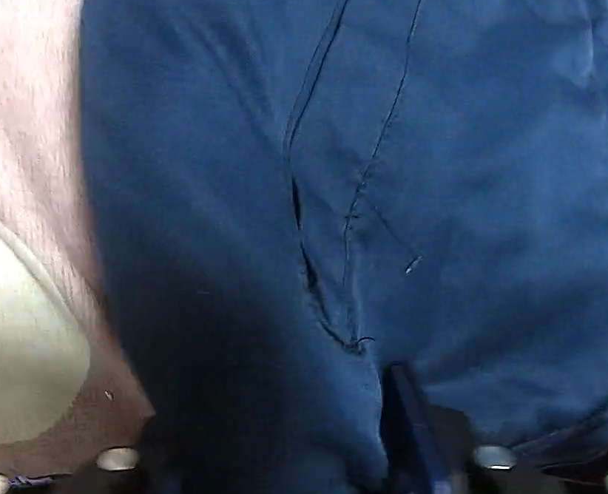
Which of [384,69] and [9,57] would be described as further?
[384,69]

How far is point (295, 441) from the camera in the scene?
0.099 metres

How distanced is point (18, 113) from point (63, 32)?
0.026 metres

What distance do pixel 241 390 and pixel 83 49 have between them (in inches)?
3.89

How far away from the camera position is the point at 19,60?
100 millimetres

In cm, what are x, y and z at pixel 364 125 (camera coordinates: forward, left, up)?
(13.4, -1.8, 3.7)

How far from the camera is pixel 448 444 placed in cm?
7.9

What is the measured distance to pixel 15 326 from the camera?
0.346 ft

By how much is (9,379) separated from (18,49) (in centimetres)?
9.3

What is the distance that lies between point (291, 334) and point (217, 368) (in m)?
0.019

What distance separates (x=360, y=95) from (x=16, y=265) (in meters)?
0.111

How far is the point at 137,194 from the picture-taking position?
10.3 cm

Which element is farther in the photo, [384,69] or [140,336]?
[384,69]

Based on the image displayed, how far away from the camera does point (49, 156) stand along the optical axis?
0.107 meters

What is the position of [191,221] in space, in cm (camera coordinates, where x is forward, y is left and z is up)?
(10.1, 2.6, 0.6)

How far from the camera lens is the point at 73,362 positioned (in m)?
0.114

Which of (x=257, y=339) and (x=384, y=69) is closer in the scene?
(x=257, y=339)

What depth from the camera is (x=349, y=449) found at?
10.1 centimetres

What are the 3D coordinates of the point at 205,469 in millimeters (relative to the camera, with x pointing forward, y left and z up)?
(98, 24, -53)

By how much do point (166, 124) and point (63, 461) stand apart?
10.8 centimetres

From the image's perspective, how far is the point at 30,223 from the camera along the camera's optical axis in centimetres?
10.6
